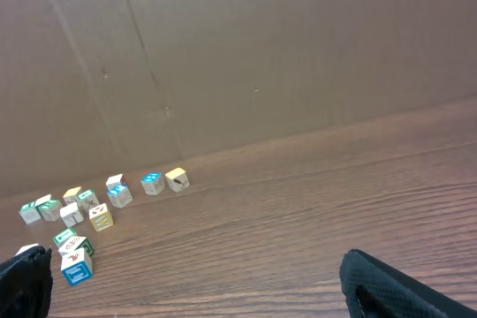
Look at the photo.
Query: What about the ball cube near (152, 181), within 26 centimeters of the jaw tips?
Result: nope
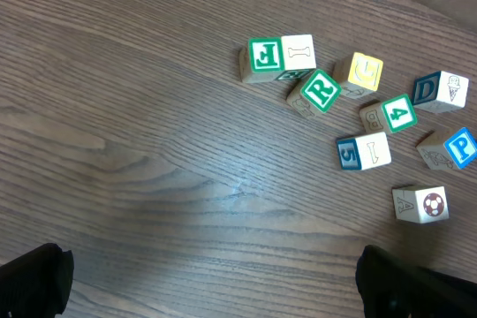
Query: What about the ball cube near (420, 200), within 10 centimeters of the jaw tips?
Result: nope
